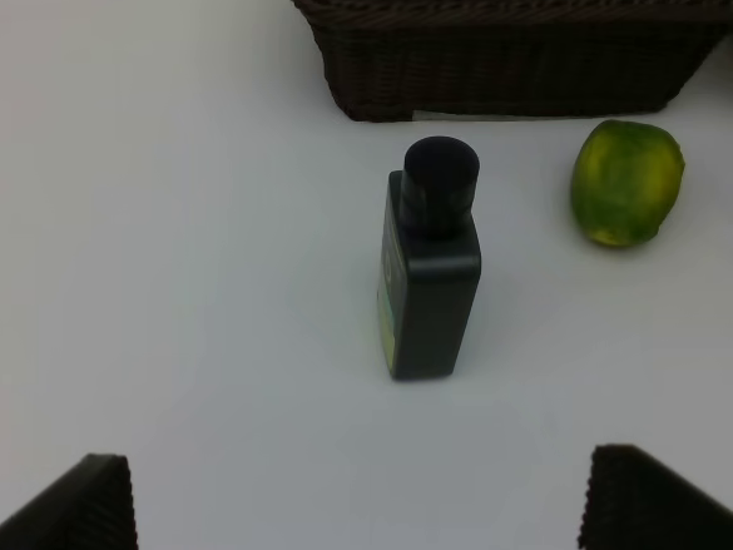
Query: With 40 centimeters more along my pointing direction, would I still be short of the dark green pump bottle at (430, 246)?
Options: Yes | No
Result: No
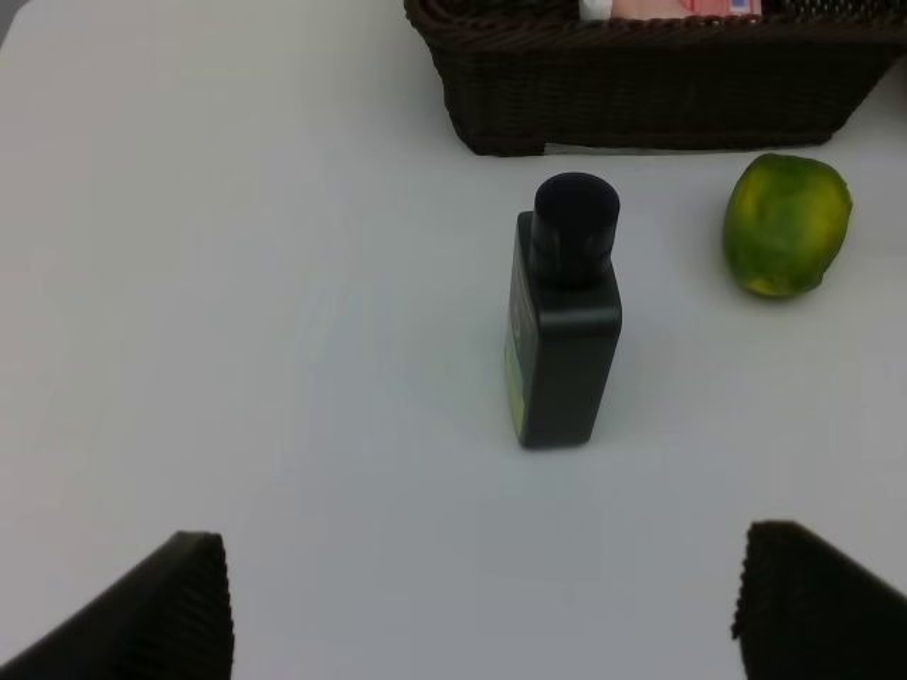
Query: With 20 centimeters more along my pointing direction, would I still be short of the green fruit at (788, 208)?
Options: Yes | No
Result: Yes
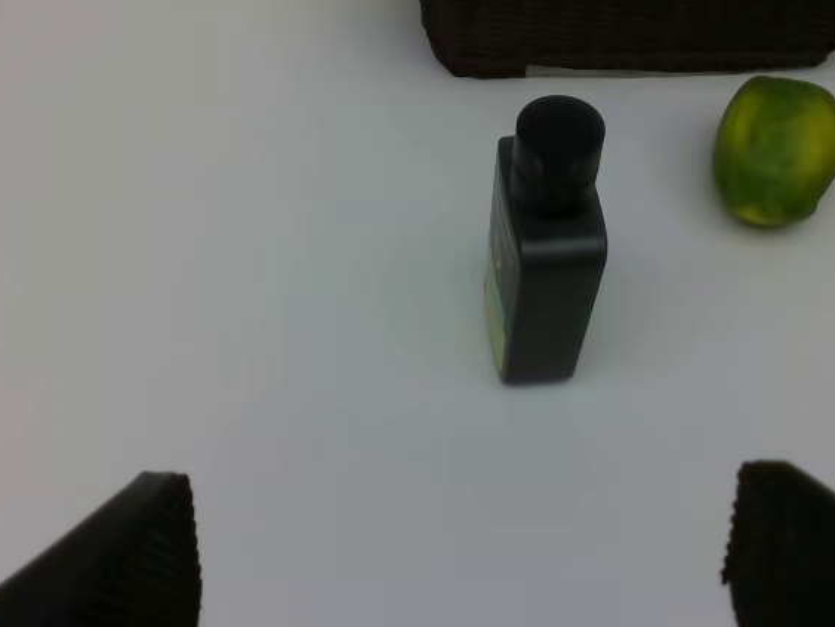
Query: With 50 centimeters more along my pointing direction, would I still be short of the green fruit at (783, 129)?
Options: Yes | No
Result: No
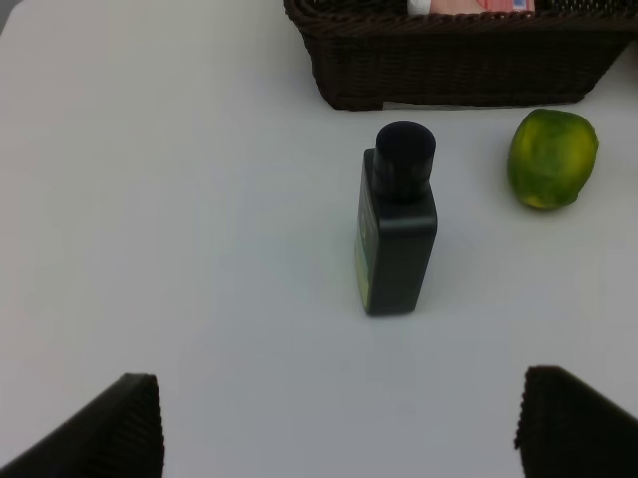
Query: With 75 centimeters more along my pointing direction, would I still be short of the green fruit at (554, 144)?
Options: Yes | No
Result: No
